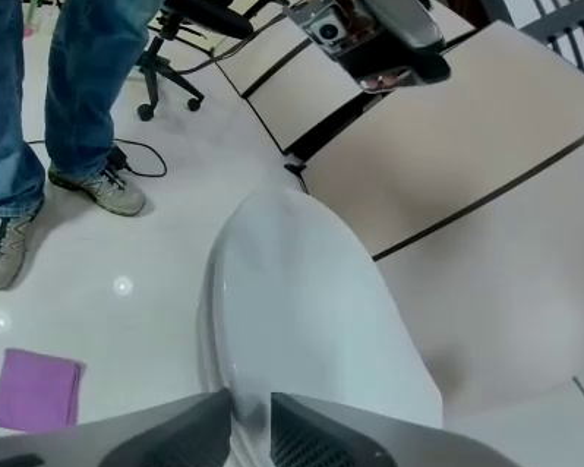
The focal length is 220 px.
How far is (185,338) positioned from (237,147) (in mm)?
1055

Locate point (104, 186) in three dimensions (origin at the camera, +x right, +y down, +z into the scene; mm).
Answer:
(-464, -145, 449)

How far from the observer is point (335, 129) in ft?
5.836

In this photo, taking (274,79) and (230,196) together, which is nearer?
(230,196)

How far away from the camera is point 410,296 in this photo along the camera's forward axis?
93.7cm

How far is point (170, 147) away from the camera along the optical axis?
0.780m

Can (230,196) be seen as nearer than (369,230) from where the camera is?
Yes

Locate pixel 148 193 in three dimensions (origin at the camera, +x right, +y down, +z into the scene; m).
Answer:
(-0.422, -0.137, 0.587)

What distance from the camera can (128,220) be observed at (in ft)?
1.605

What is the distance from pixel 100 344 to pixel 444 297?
1164mm

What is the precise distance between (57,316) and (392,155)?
1488mm

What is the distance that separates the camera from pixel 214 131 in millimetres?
1115

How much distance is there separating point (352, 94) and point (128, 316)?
1.782 meters

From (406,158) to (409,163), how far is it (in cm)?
3.4

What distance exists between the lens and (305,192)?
1.583m

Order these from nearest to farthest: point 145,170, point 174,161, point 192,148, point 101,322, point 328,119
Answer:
point 101,322 < point 145,170 < point 174,161 < point 192,148 < point 328,119

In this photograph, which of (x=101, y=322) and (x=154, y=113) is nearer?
(x=101, y=322)

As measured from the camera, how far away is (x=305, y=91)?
163.4 cm

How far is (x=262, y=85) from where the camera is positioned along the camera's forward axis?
5.829ft

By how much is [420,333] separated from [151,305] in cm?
102.4

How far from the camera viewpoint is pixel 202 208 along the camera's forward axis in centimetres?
72.8

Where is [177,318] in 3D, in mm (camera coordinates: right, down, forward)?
(-270, 196, 450)

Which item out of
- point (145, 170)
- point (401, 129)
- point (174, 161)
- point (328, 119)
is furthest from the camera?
point (328, 119)
